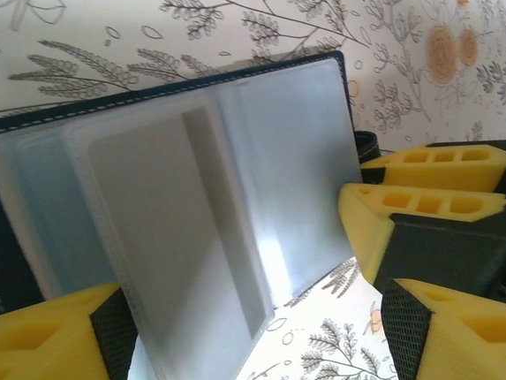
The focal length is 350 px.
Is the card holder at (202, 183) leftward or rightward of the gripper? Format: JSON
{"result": "left"}
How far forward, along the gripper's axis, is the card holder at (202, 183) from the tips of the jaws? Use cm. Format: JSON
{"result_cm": 2.5}
